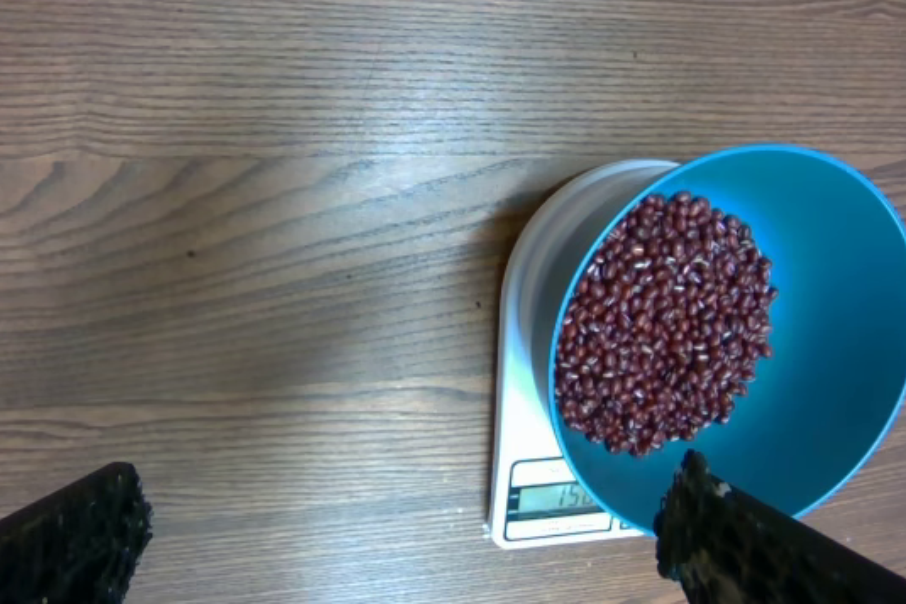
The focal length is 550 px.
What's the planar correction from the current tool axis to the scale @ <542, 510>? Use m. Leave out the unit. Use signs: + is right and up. 0.07, -0.18
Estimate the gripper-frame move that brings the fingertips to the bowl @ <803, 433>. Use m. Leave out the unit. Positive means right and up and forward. 0.19, -0.10, 0.14
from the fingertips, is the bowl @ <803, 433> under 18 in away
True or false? true
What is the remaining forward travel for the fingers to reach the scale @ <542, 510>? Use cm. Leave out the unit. 16
